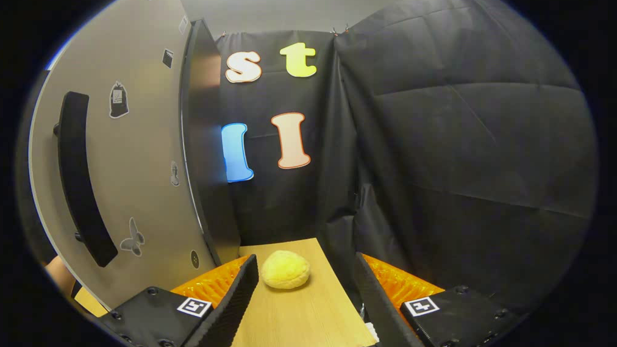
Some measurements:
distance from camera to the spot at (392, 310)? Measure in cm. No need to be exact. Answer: 6 cm
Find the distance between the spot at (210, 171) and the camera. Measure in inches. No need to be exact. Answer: 18 in
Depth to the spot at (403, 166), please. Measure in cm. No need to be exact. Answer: 62 cm
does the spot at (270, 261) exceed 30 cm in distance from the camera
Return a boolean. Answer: true
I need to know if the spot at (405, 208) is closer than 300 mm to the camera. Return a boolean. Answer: false
